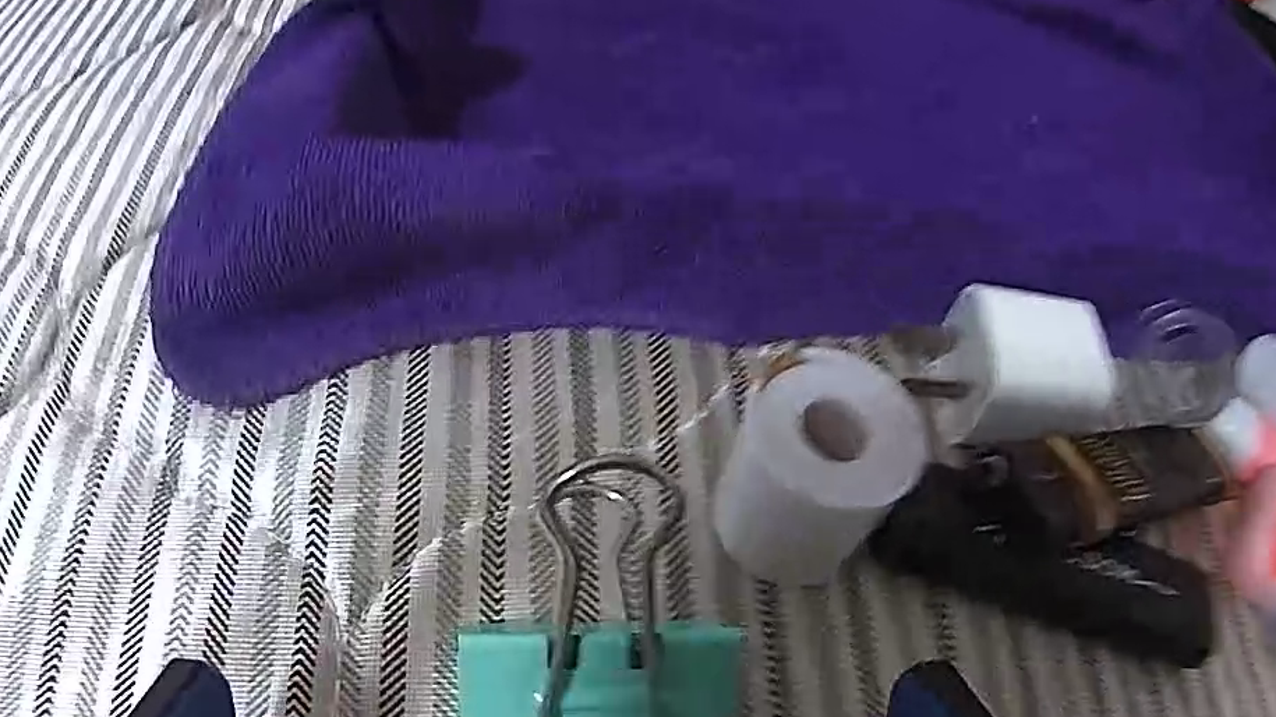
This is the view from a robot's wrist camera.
With the pink tube at (1273, 449) as the reference, the clip lies to the left in the picture.
To place the pink tube at (1273, 449) at the towel at (788, 106), the robot would have to move it horizontally to the left in the image.
The black tube at (1053, 553) is the target; the vertical direction the clip needs to travel in the image is up.
